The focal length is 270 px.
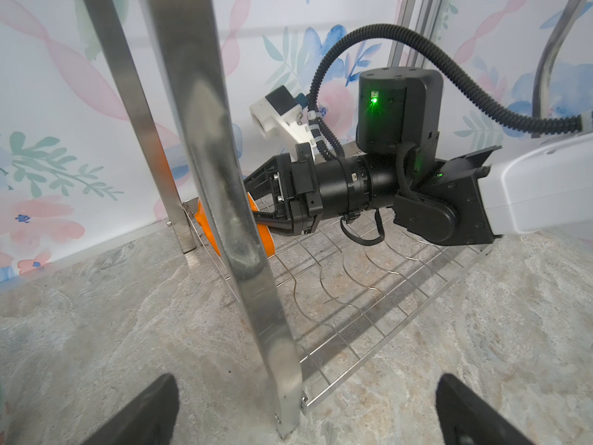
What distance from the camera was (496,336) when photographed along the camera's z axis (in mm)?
317

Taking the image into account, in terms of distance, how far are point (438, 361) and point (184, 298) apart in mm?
318

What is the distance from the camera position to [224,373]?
0.289 m

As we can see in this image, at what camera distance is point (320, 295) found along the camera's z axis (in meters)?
0.356

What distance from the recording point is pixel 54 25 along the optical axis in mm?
299

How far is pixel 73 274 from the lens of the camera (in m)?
0.375

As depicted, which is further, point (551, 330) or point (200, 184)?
point (551, 330)

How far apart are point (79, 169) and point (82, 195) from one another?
0.036 metres

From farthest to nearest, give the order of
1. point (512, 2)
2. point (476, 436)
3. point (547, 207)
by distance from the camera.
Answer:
1. point (512, 2)
2. point (547, 207)
3. point (476, 436)

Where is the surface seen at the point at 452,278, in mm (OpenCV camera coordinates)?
(225, 75, 372)

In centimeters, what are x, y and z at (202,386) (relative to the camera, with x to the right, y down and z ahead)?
(-9.7, 15.9, 28.0)

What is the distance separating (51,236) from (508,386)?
1.987 feet

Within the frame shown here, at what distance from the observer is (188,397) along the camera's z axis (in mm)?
273

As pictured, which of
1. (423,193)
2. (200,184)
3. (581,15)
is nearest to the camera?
(200,184)

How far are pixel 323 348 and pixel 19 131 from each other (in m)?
0.415

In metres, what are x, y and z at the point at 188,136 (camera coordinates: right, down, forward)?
(-0.041, -0.030, 0.107)

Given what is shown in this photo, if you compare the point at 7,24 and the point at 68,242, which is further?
the point at 68,242

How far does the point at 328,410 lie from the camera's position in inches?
10.39

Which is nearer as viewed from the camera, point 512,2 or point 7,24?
point 7,24

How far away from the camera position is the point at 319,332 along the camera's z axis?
321mm

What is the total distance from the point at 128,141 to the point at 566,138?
18.21 inches

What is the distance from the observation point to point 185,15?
88 millimetres

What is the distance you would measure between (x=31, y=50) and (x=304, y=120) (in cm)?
28.7
